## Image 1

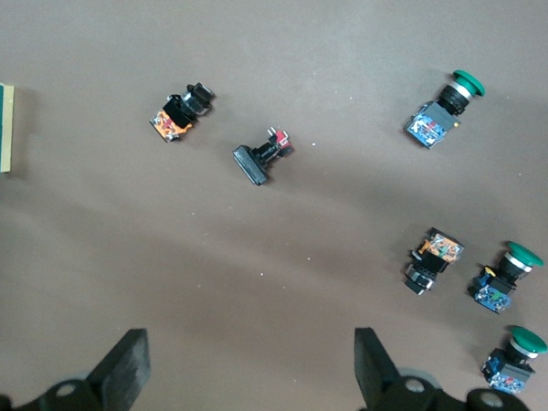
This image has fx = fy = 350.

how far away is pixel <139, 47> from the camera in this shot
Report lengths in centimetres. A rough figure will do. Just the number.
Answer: 43
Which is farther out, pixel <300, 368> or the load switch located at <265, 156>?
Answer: pixel <300, 368>
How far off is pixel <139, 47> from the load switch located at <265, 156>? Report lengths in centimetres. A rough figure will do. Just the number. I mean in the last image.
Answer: 20
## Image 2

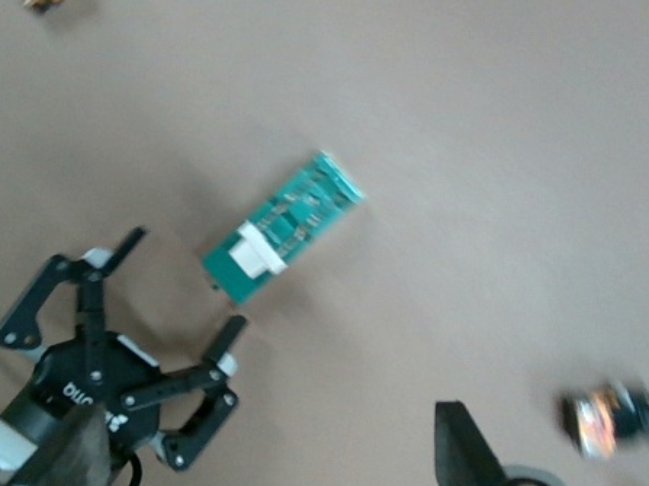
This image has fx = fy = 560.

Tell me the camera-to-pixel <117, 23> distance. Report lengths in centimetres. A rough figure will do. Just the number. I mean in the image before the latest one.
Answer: 43
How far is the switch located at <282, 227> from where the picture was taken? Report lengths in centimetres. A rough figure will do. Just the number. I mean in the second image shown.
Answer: 40
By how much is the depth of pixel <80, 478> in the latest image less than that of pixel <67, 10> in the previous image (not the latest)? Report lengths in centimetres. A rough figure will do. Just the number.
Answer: 30
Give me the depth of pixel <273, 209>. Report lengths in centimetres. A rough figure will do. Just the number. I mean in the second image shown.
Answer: 40
